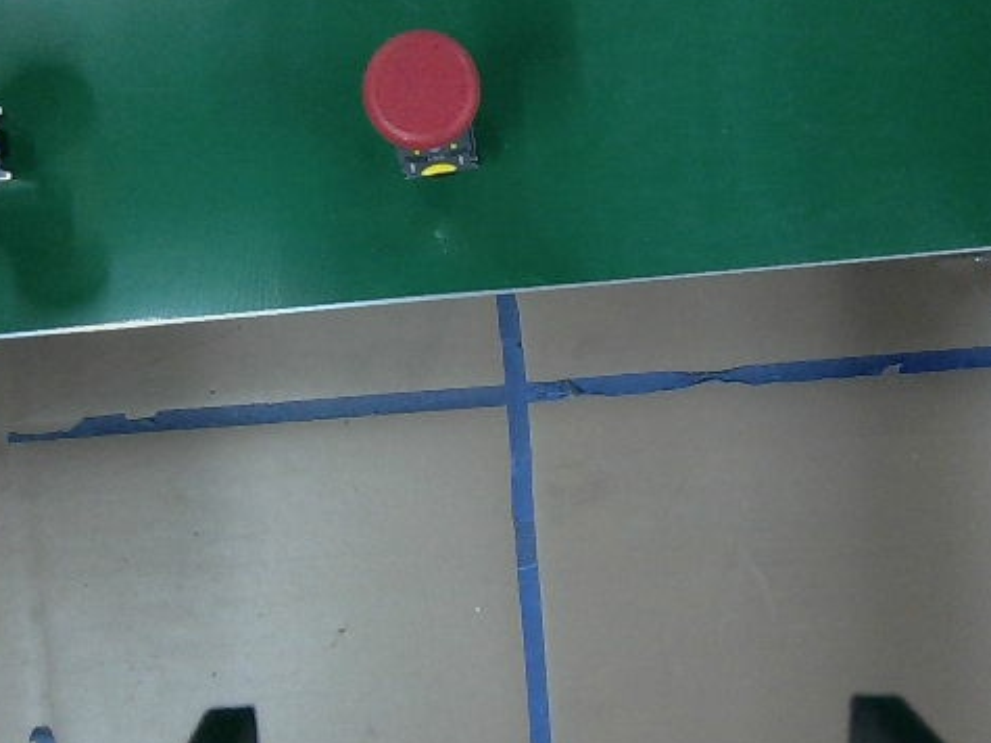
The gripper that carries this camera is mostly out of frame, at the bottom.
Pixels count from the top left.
Identify whether the end effector should move up or down in the wrist image to point at the red button.
up
Figure out whether the red button lies left or right of the hand.
left
how far in front of the tool tip is the red button, along the approach
(Unit: m) No need to be exact. Just the number.
0.18
